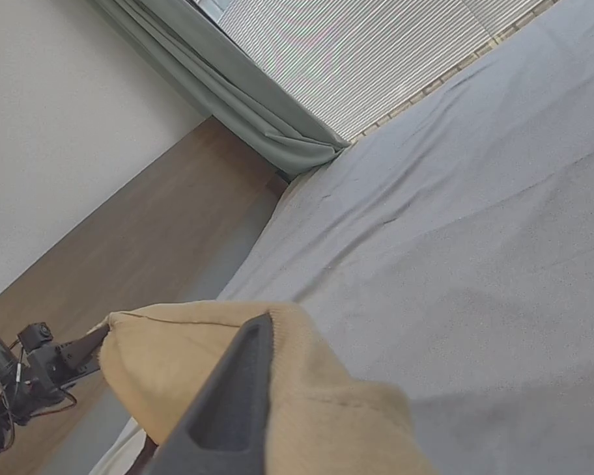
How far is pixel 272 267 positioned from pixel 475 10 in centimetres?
104.9

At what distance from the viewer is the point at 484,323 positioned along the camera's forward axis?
1.197ft

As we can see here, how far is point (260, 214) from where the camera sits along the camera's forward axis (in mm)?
1403

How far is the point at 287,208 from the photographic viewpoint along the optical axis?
4.153 ft

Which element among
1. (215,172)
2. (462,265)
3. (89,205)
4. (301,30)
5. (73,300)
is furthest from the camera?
(215,172)

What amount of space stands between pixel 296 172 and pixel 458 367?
1163mm

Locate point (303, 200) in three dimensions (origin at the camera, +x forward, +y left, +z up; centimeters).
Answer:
(119.1, -2.4, 12.7)

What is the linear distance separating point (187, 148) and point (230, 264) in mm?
490

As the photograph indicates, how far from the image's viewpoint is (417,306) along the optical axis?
46.8 cm

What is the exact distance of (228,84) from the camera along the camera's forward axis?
1.226 metres

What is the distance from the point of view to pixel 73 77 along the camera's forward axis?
1.064 meters

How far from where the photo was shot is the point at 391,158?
0.890 m

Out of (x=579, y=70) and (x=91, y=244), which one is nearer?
(x=579, y=70)

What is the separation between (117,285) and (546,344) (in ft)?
3.411

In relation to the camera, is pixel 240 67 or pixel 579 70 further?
pixel 240 67

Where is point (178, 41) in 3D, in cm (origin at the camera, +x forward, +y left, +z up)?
(115.5, 48.7, 77.0)

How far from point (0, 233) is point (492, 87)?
1.403 metres

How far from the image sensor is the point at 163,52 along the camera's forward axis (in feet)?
3.917

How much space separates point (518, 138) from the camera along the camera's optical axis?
0.510m

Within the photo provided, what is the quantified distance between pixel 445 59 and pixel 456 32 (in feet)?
0.344

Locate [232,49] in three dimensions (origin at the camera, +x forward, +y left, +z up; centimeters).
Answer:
(113.4, 24.5, 70.7)

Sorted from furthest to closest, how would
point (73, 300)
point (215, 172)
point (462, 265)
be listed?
point (215, 172)
point (73, 300)
point (462, 265)

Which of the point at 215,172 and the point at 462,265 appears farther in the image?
the point at 215,172
